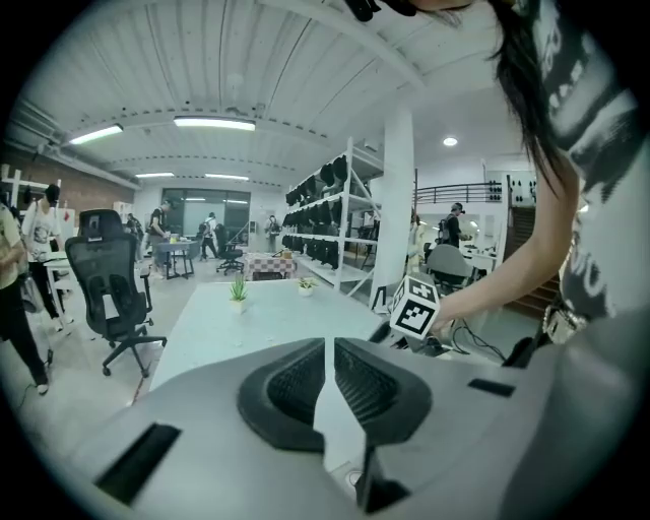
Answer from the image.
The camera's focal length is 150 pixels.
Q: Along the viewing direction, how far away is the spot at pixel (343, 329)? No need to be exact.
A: About 44 cm from the camera.
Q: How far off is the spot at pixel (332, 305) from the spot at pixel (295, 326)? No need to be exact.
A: About 21 cm apart.
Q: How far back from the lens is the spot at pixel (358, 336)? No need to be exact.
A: 40 cm.
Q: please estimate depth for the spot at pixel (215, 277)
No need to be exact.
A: It's roughly 283 cm from the lens.
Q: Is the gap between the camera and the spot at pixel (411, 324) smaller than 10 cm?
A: no
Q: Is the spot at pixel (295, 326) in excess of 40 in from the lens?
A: no
